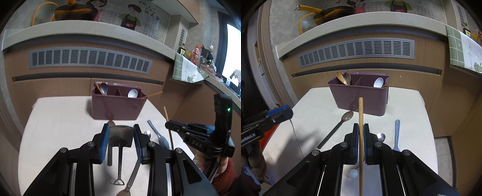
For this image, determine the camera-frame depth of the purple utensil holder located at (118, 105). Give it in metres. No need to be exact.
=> 0.30m.
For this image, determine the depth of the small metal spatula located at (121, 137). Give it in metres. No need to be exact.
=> 0.11m.
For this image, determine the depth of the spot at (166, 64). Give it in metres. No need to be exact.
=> 0.48m.
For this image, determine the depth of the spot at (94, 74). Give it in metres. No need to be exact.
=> 0.38m.
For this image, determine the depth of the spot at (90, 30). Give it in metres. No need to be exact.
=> 0.25m.
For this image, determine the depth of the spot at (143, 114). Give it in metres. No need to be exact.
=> 0.41m.
